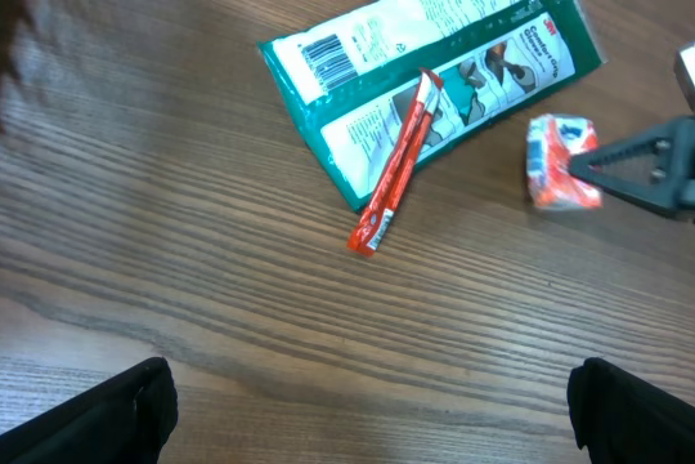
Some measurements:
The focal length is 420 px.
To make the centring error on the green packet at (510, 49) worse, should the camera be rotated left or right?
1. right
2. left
2
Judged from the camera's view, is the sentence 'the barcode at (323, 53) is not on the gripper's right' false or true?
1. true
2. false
1
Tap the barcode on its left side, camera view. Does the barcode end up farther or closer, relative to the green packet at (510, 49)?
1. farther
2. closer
2
